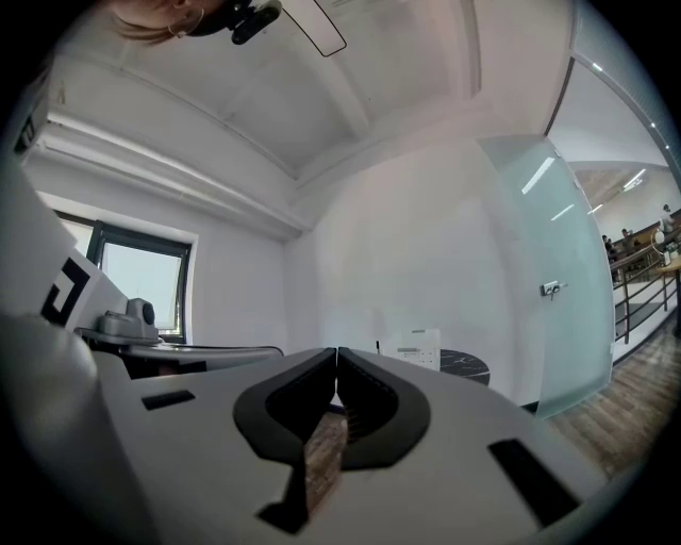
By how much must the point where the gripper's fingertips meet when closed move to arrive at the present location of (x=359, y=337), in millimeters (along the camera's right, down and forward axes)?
(174, 568, 1296)

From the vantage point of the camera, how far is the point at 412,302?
4.003ft

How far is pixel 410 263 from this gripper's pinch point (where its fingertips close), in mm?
1311

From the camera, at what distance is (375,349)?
1.31 metres

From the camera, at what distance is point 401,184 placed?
1.40m

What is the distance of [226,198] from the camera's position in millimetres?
1199

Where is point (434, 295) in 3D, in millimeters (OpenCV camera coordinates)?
(734, 196, 1143)

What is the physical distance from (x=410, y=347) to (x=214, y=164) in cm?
251.1

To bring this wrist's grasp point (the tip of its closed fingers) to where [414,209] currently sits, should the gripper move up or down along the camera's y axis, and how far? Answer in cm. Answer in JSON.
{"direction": "up", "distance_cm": 60.3}

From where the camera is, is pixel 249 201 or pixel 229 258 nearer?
pixel 249 201

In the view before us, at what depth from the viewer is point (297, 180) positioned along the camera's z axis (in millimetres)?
2405

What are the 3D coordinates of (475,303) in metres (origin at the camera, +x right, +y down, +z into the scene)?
(1.003, 0.250, 0.981)

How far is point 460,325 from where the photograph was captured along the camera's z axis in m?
1.01

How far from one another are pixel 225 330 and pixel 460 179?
2600mm

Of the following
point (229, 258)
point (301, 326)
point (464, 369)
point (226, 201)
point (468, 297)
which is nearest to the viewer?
point (464, 369)

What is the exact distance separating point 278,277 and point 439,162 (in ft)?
7.26

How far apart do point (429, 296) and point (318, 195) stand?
170.2cm

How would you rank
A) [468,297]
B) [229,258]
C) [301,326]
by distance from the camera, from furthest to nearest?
[301,326]
[229,258]
[468,297]

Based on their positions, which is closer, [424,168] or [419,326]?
[419,326]

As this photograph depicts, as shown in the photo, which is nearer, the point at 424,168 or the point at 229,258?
the point at 424,168

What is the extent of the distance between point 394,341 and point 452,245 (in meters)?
0.87

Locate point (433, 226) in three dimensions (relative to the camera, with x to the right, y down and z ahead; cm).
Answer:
(77.9, -37.2, 121.3)

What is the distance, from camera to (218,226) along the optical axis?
1.43 meters

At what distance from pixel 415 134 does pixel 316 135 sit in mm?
1406

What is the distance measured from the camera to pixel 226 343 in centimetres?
127.7

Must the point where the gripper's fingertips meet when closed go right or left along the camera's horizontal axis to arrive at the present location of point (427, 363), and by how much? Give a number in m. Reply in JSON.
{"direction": "right", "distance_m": 0.354}

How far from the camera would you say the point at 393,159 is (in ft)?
4.84
